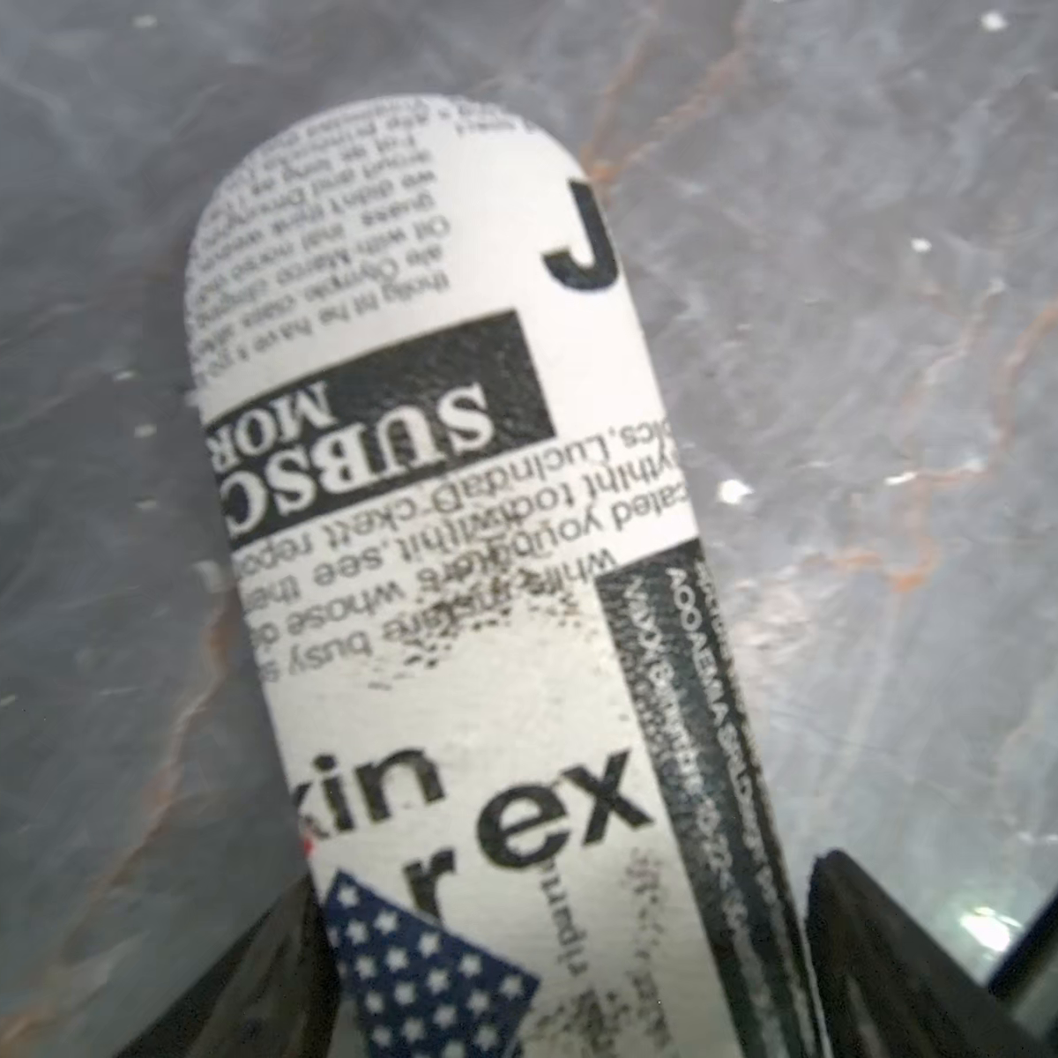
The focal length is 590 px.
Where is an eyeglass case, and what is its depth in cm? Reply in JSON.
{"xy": [442, 567], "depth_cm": 7.2}
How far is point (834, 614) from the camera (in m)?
0.123
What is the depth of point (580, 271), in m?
0.082
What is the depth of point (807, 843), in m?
0.120
